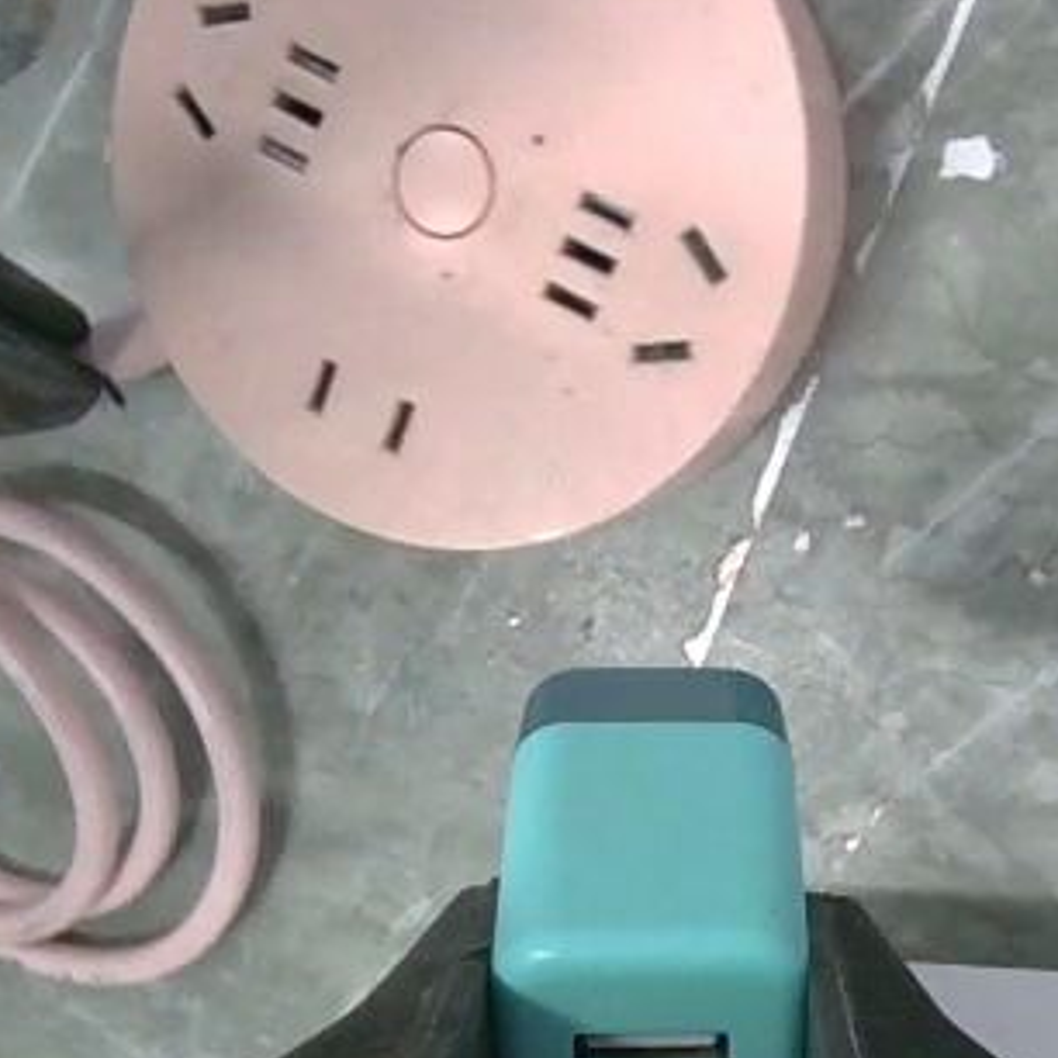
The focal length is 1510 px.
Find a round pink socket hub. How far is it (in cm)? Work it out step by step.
Pixel: (478, 136)
Edge pixels: (129, 231), (838, 231)
Span in pixels = 838 - 129 = 709 px
True span ~ 10.2 cm
Depth = focal length * true span / span in pixels = 1510 * 10.2 / 709 = 21.7 cm
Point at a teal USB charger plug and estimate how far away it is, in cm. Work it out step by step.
Pixel: (651, 931)
Edge pixels: (492, 971), (803, 971)
Span in pixels = 803 - 492 = 311 px
True span ~ 2.4 cm
Depth = focal length * true span / span in pixels = 1510 * 2.4 / 311 = 11.7 cm
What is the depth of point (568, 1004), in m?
0.12
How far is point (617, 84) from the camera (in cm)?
20.2
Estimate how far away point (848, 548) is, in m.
0.23
